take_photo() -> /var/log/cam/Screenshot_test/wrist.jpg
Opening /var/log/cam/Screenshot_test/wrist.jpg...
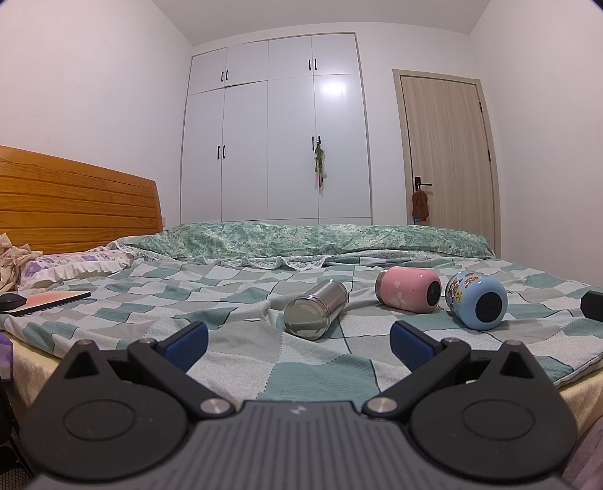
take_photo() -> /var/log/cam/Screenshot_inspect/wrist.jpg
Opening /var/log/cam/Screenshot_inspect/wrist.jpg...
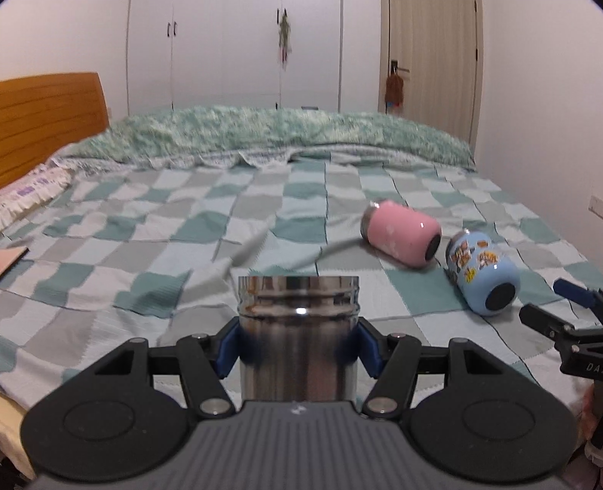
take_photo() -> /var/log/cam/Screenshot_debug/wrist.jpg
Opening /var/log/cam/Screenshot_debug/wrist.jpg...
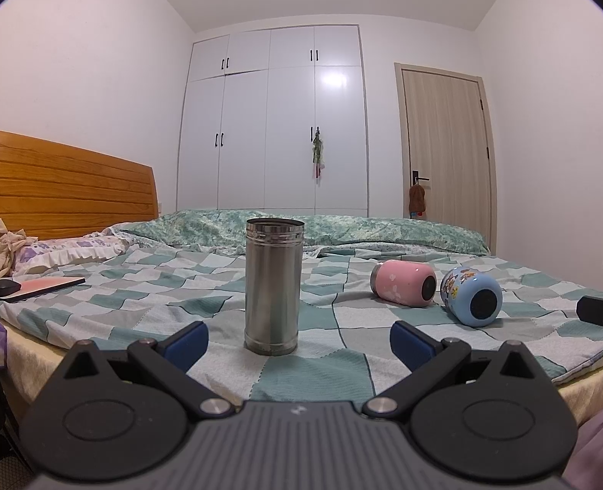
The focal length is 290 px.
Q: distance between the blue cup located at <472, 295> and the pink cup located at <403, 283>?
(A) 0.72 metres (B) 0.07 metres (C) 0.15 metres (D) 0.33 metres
(C)
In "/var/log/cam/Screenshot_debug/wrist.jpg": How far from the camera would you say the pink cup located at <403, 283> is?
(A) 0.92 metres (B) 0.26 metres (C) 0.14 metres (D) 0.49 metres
(D)
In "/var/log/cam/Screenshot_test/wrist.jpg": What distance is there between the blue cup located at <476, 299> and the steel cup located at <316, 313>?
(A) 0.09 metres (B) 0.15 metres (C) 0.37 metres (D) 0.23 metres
(D)
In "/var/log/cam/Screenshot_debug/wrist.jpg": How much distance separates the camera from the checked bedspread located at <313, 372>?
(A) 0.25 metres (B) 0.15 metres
(A)
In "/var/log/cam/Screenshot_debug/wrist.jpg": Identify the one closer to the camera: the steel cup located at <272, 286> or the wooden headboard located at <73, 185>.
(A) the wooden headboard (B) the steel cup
(B)
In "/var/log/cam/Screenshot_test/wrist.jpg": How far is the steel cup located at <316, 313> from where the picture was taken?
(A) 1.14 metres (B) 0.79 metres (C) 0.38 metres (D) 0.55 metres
(C)
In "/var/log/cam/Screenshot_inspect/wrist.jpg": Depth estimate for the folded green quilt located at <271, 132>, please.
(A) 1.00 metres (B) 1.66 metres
(A)
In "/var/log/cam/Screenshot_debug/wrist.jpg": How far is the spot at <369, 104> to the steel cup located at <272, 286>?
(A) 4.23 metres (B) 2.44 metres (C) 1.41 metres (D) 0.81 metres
(B)
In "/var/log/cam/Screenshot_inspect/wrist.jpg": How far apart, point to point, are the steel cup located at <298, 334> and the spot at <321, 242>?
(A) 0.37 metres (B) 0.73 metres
(A)
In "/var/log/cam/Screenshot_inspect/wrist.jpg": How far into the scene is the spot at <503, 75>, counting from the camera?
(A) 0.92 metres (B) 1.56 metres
(B)
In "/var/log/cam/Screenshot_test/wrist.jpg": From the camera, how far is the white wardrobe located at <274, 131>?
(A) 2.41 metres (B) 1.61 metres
(A)
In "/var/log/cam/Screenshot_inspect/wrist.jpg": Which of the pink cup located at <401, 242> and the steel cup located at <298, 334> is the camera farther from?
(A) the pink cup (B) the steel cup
(A)
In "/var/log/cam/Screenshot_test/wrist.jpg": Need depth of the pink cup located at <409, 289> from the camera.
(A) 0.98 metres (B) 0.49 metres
(B)
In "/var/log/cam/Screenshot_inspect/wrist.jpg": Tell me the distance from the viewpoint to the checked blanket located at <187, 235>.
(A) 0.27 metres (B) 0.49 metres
(B)
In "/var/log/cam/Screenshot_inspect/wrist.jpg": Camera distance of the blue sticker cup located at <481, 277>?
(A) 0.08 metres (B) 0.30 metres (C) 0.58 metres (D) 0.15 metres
(B)
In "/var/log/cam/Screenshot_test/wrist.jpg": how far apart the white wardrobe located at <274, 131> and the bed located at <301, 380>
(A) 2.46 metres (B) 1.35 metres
(A)
